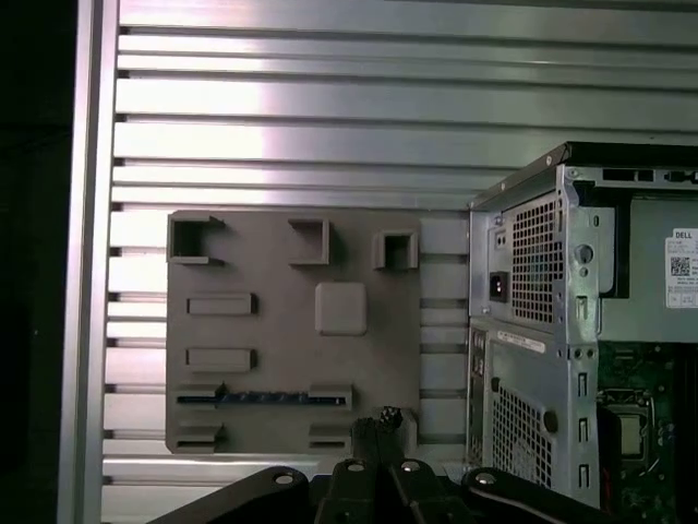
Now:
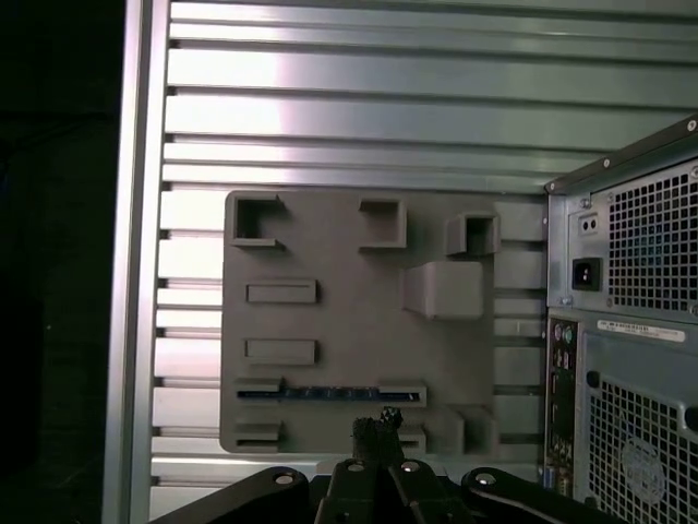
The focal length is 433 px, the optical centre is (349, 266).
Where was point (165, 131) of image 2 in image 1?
[114, 155]
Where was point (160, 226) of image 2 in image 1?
[110, 244]
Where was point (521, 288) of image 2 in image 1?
[448, 298]
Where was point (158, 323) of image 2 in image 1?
[109, 334]
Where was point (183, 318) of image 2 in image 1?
[132, 328]
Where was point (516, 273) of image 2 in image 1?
[443, 284]
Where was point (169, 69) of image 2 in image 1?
[117, 98]
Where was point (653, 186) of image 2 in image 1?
[538, 209]
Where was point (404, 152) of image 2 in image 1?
[336, 172]
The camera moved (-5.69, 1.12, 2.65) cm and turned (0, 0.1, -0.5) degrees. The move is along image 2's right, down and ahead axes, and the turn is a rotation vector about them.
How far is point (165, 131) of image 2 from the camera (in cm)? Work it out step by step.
Match in image 1: (114, 155)
Lens distortion: small
With the camera's turn undone = (114, 155) rotated by (0, -0.1, 0.5) degrees = (114, 153)
Disparity in x = 114 − 165 = -51 px
Pixels from centre = 114 − 349 = -235 px
Depth = (focal length × move right − pixels from centre × move ahead) / disparity = (433 × (-5.69) − (-235) × 2.65) / (-51) = (-2463.77 − (-622.75)) / (-51) = -1841.02 / (-51) = 36.1 cm
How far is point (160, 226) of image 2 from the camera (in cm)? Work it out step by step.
Match in image 1: (110, 244)
Lens distortion: small
With the camera's turn undone = (110, 244) rotated by (0, -0.1, 0.5) degrees = (109, 242)
Disparity in x = 109 − 160 = -51 px
Pixels from centre = 109 − 349 = -240 px
Depth = (focal length × move right − pixels from centre × move ahead) / disparity = (433 × (-5.69) − (-240) × 2.65) / (-51) = (-2463.77 − (-636)) / (-51) = -1827.77 / (-51) = 35.8 cm
